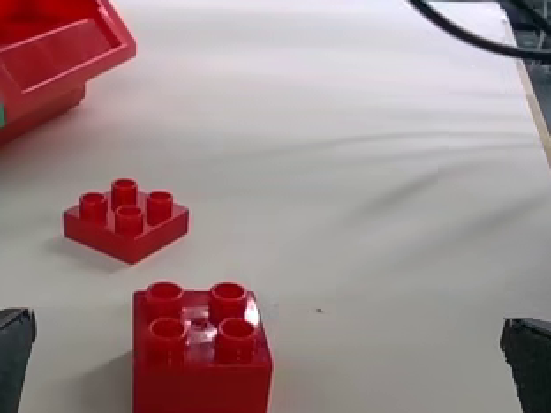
Give the depth of the spot at pixel (550, 406) relative to the camera.
9.1 centimetres

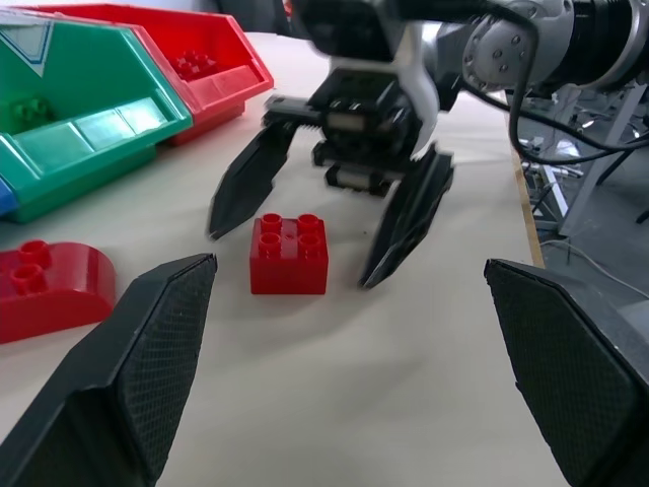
Give the depth of the spot at pixel (421, 137) relative to the camera.
19.4 centimetres

